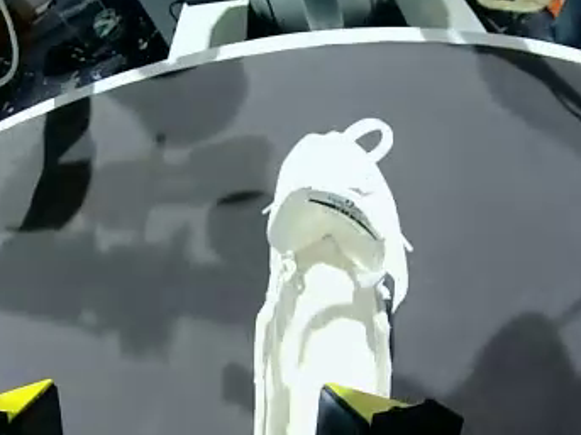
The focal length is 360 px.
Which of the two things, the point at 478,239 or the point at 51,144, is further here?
the point at 51,144

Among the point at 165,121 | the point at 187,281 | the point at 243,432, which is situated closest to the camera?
the point at 243,432

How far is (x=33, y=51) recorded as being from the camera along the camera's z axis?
7.235 feet

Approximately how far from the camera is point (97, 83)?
503 millimetres

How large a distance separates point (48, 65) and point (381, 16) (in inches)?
88.86

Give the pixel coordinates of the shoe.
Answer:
[327,310]

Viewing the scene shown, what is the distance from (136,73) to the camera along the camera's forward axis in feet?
1.606

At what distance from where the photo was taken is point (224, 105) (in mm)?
411

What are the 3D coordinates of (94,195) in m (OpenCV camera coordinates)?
(-0.236, -0.032, 0.390)

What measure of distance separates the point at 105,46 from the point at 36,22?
165.8cm

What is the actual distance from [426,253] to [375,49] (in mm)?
267

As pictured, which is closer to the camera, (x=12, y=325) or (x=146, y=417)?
(x=146, y=417)

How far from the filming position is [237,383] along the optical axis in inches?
10.74

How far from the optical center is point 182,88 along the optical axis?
44.2 centimetres

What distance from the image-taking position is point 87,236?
365 mm

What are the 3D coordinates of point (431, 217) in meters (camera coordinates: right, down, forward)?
(0.129, -0.003, 0.310)

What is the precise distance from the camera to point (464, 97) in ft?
1.192

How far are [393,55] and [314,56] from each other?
10.1 centimetres
